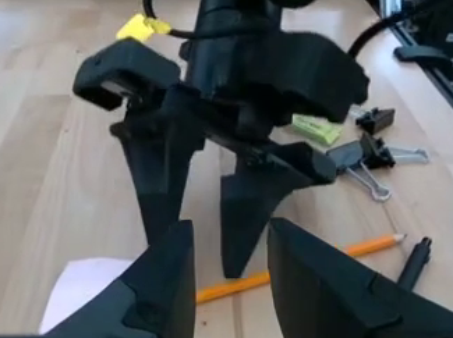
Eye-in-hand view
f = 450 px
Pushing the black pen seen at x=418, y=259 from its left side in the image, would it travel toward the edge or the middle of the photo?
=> the edge
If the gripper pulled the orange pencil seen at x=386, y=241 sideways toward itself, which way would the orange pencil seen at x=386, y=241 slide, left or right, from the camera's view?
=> left
